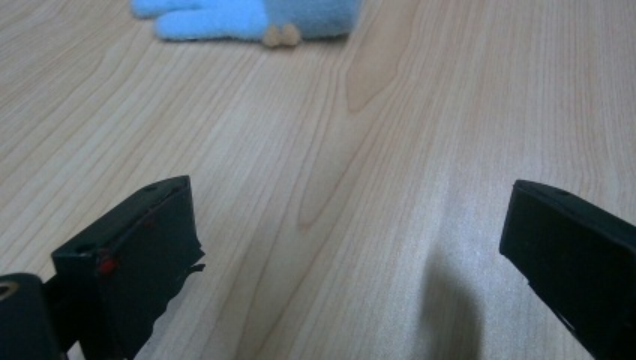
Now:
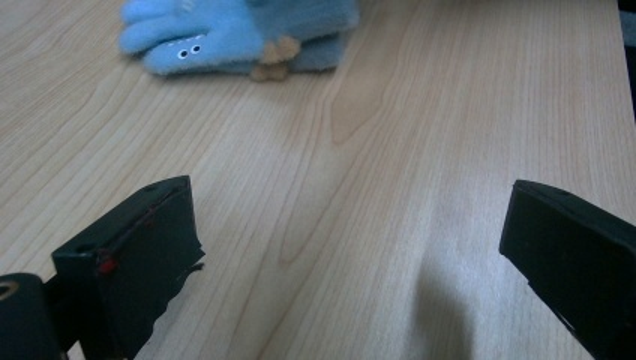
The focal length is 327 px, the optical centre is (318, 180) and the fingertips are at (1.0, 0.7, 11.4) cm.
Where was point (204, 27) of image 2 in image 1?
out of view
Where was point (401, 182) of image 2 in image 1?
[418, 149]
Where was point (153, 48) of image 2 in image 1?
[164, 14]
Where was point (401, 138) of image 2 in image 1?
[417, 107]
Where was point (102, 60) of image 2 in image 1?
[111, 27]
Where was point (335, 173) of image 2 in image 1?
[351, 140]
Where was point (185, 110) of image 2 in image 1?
[197, 77]
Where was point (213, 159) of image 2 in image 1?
[228, 126]
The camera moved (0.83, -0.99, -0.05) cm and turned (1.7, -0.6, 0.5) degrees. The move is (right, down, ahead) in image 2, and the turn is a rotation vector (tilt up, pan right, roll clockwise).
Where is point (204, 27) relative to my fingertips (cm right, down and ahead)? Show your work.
Match in image 1: out of view, so can't triangulate
Depth ≈ 16.7 cm
Right of the camera = (x - centre x) · depth / focal length = (204 - 318) · 16.7 / 327 = -5.8 cm
Down from the camera = (y - centre y) · depth / focal length = (27 - 180) · 16.7 / 327 = -7.8 cm
Offset = (right, down, depth) - fingertips = (-5.8, -7.8, 16.7) - (1.0, 0.7, 11.4) = (-6.8, -8.5, 5.3) cm
Between the fingers? no
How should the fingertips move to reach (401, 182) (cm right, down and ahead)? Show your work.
Match in image 1: (418, 149)
Lens distortion: small
Corrected for the turn = (418, 149) rotated by (-1.7, 0.6, -0.5) degrees = (421, 158)
Shift in y = 158 - 182 = -24 px
Pixels from centre = 158 - 180 = -22 px
Depth = (focal length · move down - pixels from centre · move ahead) / shift = (327 · (-0.99) - (-22) · (-0.05)) / (-24) = (-323.73 - 1.1) / (-24) = -324.83 / (-24) = 13.5 cm
Right of the camera = (x - centre x) · depth / focal length = (401 - 318) · 13.5 / 327 = 3.4 cm
Down from the camera = (y - centre y) · depth / focal length = (182 - 180) · 13.5 / 327 = 0.1 cm
Offset = (right, down, depth) - fingertips = (3.4, 0.1, 13.5) - (1.0, 0.7, 11.4) = (2.4, -0.6, 2.1) cm
Between the fingers? no
